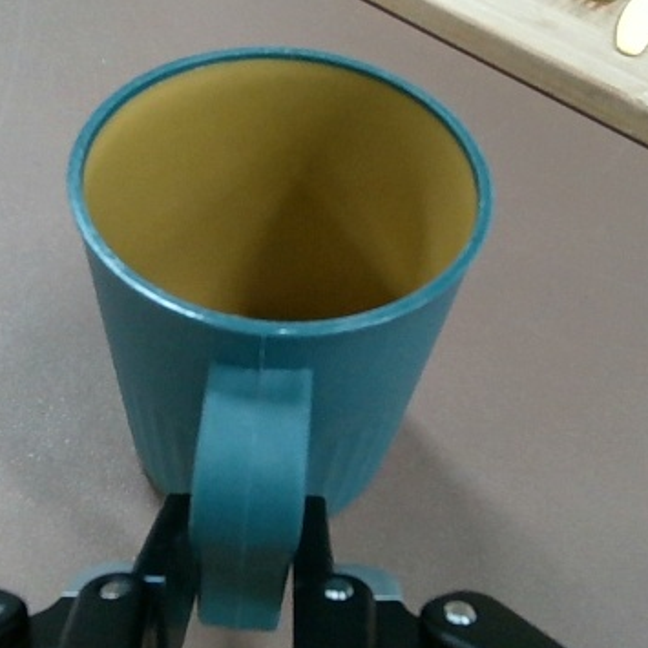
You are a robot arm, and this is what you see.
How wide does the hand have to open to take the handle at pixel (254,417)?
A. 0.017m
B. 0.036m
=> A. 0.017m
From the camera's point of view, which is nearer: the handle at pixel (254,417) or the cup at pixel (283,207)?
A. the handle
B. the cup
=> A. the handle
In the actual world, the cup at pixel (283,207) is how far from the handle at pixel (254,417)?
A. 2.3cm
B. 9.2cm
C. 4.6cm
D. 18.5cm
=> B. 9.2cm
